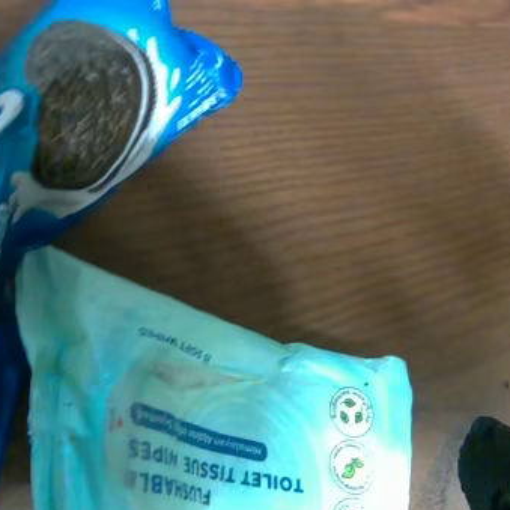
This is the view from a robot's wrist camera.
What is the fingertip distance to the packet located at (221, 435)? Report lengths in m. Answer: ~0.028 meters
